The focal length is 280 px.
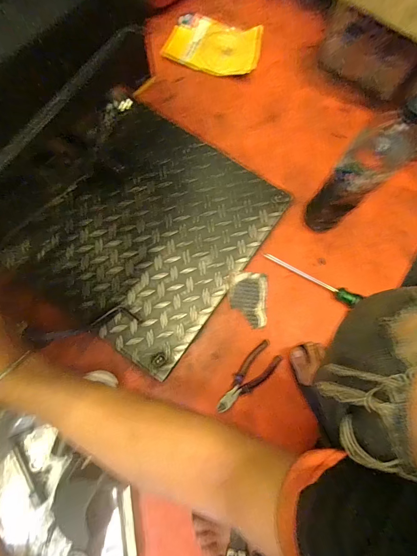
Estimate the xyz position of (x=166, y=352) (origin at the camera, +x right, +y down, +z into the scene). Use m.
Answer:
(-0.084, 0.149, 0.568)

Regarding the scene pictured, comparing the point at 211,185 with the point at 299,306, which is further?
the point at 211,185

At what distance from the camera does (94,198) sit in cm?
64.8

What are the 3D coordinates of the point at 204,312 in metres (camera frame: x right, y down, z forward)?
(-0.009, 0.071, 0.590)

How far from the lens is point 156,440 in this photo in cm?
25.3

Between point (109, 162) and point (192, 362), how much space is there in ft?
1.631

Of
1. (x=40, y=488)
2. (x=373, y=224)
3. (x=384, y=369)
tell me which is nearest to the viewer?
(x=384, y=369)

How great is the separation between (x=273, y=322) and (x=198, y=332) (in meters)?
0.157

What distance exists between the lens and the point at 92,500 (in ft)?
1.518

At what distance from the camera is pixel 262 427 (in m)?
0.541

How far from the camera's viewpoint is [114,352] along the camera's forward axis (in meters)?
0.557

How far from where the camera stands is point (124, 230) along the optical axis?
2.067ft

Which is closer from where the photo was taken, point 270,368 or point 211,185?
point 270,368

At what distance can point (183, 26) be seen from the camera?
0.802m

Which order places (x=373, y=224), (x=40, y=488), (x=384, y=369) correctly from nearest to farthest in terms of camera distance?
1. (x=384, y=369)
2. (x=40, y=488)
3. (x=373, y=224)

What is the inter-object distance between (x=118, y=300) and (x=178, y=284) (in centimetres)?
12.8

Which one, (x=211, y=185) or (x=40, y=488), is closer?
(x=40, y=488)

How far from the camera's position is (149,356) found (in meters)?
0.564

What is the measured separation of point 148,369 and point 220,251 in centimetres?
28.7

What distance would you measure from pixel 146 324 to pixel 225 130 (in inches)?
20.24

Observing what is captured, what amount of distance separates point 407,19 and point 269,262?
551mm

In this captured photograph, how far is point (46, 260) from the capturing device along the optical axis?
60.3cm

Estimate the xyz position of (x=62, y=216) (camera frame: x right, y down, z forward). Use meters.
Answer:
(-0.325, -0.137, 0.631)
